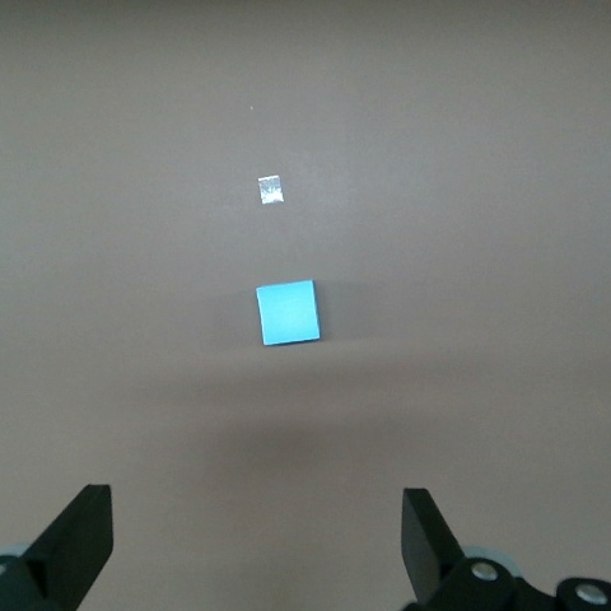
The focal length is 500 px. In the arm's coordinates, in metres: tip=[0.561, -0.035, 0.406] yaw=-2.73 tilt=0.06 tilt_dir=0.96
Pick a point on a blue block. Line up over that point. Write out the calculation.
Blue block: at (288, 306)
Going straight down, the gripper lands at: (298, 325)
Error right in the image: about -0.011 m
Error up in the image: about 0.022 m
Image right, in the arm's axes = (cos(yaw), sin(yaw)) = (cos(-2.73), sin(-2.73)) = (-0.916, -0.400)
Image up, in the arm's axes = (-sin(yaw), cos(yaw)) = (0.400, -0.916)
Move = error right * image right + error up * image up = -0.011 * (-0.916, -0.400) + 0.022 * (0.400, -0.916) = (0.019, -0.016) m
Goal = tip + move = (0.561, -0.035) + (0.019, -0.016) = (0.580, -0.051) m
Length of the move = sqrt(0.019^2 + (-0.016)^2) = 0.025 m
Lined up before the move (within 0.02 m)? 0.025 >= 0.02, so no
